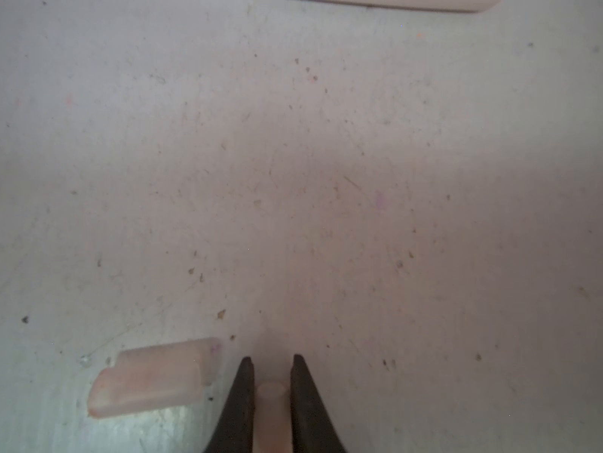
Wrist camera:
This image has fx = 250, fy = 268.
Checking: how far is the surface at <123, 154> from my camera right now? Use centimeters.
I'd estimate 10.0 cm.

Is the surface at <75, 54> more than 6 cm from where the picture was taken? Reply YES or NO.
YES

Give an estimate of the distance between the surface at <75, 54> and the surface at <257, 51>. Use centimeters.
About 8.3 cm.

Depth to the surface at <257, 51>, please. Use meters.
The surface at <257, 51> sits about 0.114 m away.

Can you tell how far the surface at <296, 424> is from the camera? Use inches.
Maybe 3.1 in.

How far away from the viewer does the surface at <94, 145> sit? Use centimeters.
9.8 cm from the camera.

